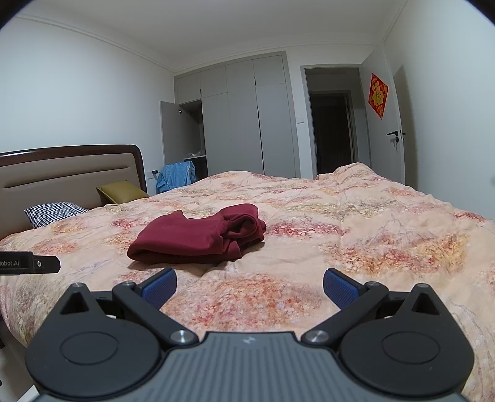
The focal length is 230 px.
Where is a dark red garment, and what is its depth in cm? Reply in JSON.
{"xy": [174, 239], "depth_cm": 37.8}
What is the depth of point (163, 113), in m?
2.894
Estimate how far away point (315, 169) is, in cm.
292.7
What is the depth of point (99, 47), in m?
1.602
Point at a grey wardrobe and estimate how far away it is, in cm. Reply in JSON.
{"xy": [248, 124], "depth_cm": 294.8}
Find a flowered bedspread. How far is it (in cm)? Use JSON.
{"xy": [361, 224], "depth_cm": 48.4}
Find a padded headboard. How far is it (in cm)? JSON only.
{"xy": [57, 173], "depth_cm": 127.0}
